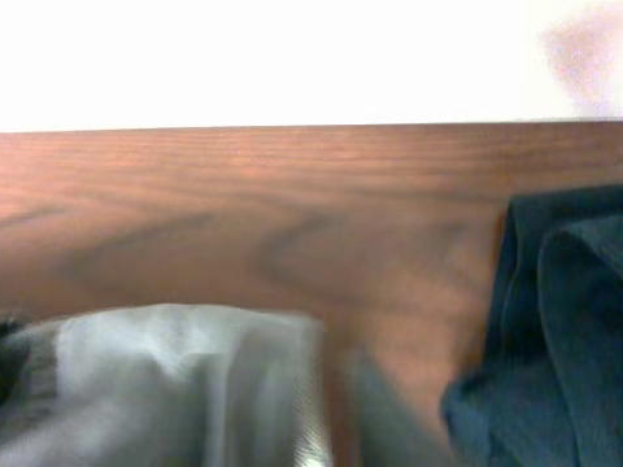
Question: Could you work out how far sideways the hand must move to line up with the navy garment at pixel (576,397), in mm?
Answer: Close to 109 mm to the right.

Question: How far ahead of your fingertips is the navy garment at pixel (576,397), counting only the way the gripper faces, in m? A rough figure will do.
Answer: Still 0.04 m.

